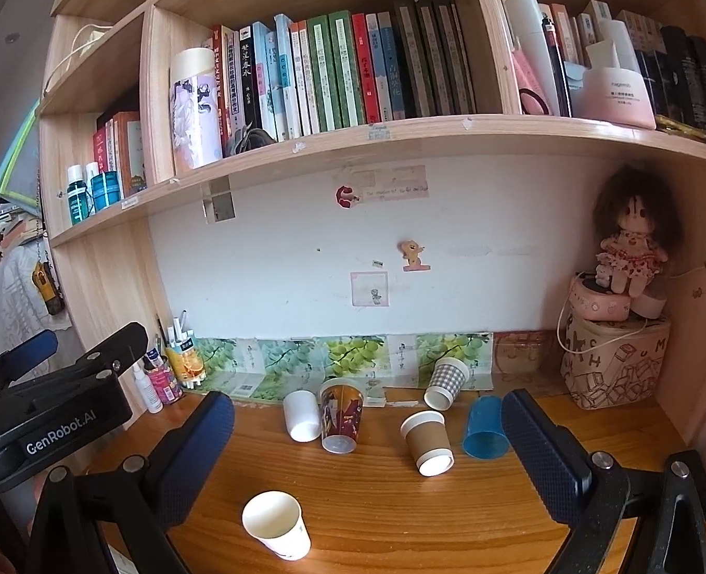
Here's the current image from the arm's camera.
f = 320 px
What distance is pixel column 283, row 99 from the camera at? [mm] Approx. 389 mm
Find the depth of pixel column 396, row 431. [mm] Approx. 516 mm
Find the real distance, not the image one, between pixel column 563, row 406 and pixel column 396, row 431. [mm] Approx. 317 mm
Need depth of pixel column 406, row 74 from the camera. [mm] Approx. 358 mm
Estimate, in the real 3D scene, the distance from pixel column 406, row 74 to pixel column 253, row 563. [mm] Approx. 676 mm
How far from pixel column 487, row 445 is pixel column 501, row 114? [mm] Approx. 457 mm
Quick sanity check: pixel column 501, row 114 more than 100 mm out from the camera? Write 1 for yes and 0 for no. 1
